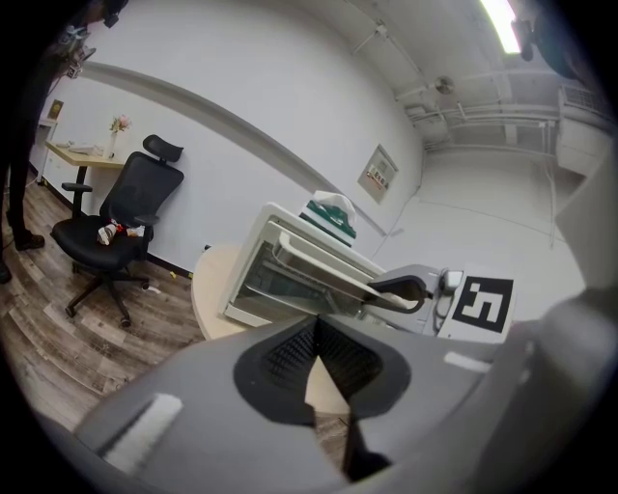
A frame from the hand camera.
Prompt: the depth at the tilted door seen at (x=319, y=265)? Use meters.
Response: I'd say 0.181 meters.

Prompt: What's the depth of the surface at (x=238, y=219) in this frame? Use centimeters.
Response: Roughly 117.1 centimeters from the viewpoint.

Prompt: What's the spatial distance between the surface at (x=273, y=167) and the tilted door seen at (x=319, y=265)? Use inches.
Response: The distance is about 48.7 inches.

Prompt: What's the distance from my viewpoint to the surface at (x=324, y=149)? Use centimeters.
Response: It's 113.0 centimeters away.

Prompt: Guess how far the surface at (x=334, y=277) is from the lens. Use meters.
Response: 0.189 meters from the camera.

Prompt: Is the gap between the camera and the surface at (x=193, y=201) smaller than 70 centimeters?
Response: no

